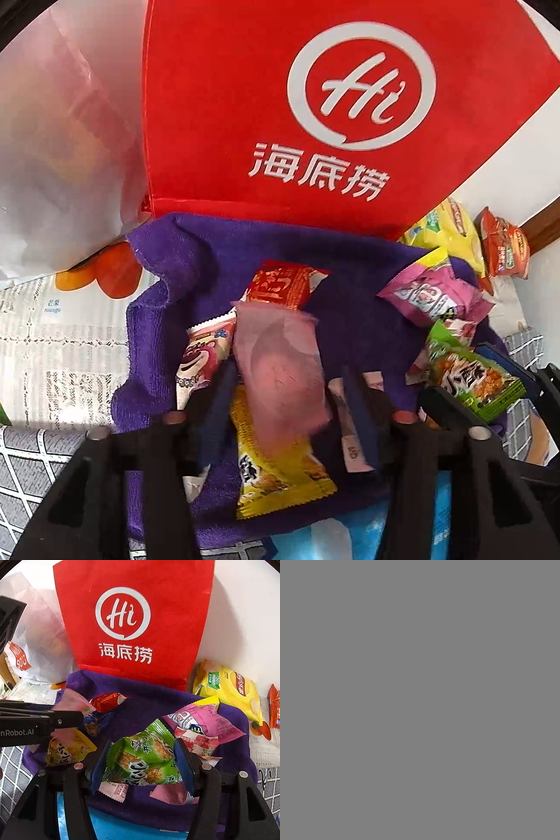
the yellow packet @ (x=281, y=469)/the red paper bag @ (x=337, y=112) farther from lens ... the red paper bag
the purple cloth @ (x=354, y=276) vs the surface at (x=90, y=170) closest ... the surface at (x=90, y=170)
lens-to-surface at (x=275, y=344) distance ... 0.15 meters
